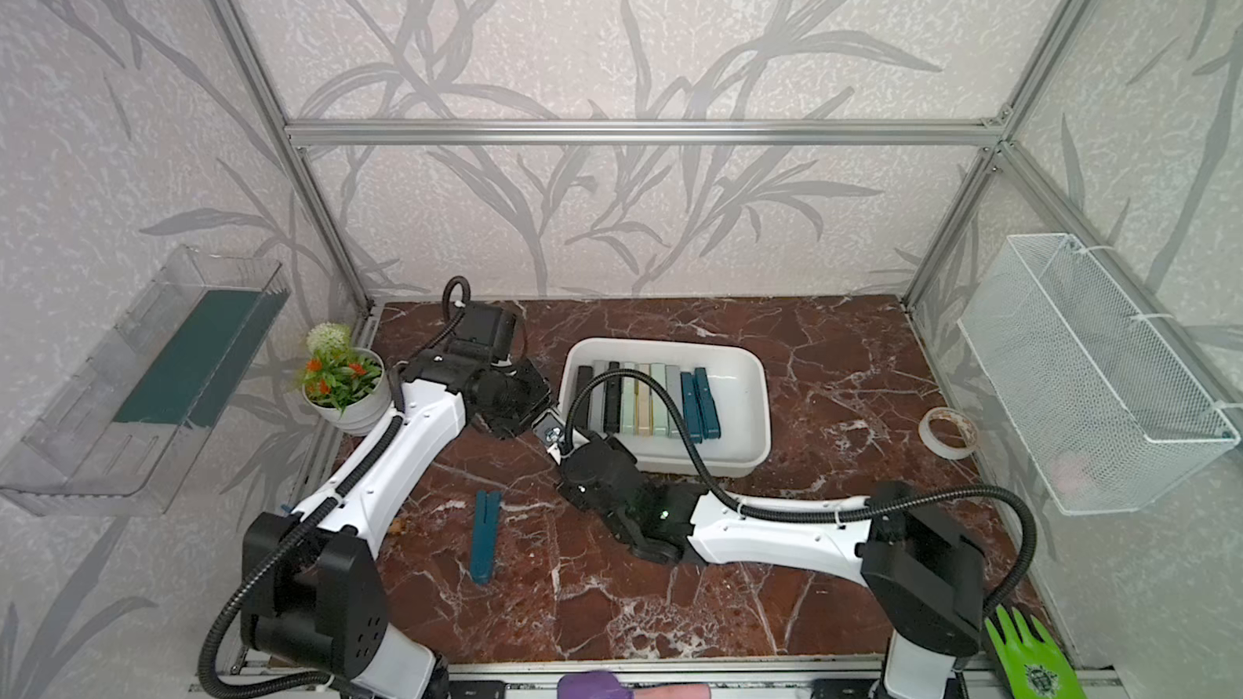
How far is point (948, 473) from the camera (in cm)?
98.0
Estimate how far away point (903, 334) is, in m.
1.181
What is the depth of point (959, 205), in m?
1.068
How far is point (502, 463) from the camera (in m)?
0.988
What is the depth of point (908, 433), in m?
1.027
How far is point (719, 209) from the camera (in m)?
1.108
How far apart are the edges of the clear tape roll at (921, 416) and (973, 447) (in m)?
0.099
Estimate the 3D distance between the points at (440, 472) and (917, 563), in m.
0.748
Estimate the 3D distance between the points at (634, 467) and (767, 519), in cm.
15.1
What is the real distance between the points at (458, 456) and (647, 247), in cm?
54.7
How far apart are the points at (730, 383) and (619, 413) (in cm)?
23.0
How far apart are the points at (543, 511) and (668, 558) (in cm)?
37.6
